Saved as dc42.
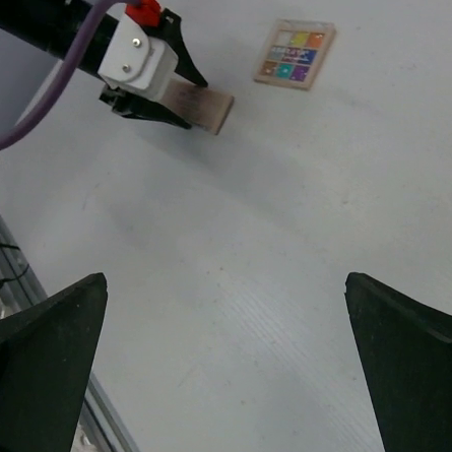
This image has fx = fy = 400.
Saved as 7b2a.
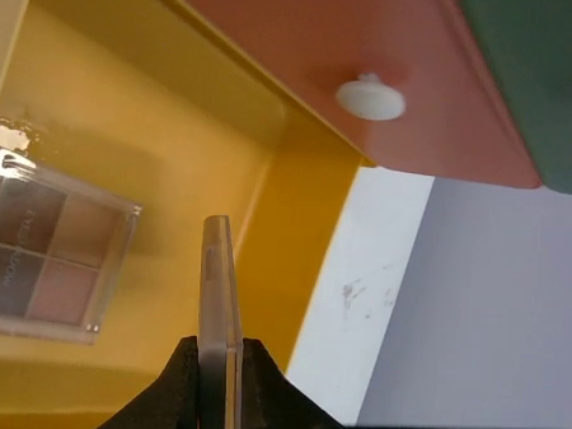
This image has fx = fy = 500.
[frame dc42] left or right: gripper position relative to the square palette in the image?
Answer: left
